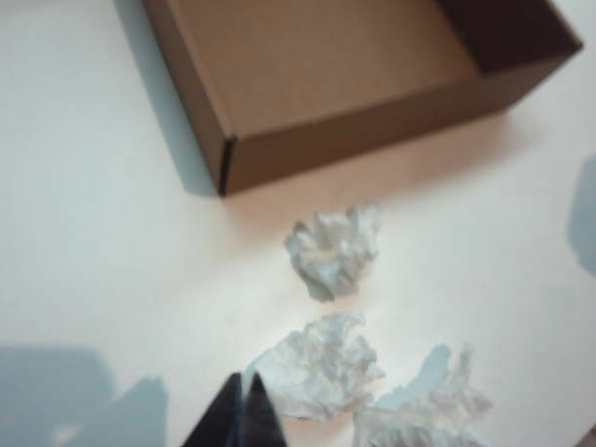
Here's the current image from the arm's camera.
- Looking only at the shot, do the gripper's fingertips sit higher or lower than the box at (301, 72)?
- Lower.
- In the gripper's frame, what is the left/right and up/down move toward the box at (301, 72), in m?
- Right: 0.015 metres and up: 0.022 metres.
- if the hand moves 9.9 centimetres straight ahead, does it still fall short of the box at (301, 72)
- Yes.
